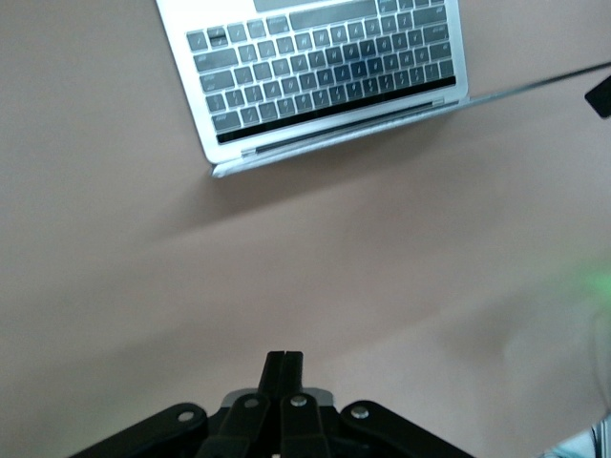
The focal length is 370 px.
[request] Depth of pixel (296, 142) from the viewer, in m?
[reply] Roughly 0.385 m
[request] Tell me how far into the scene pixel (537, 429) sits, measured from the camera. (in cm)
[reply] Roughly 60.1 cm
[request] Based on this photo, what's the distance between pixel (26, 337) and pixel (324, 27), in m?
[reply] Roughly 0.424 m
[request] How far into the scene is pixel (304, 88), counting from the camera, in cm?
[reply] Roughly 37.5 cm
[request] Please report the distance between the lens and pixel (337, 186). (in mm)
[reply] Roughly 413 mm
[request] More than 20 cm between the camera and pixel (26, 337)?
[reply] Yes
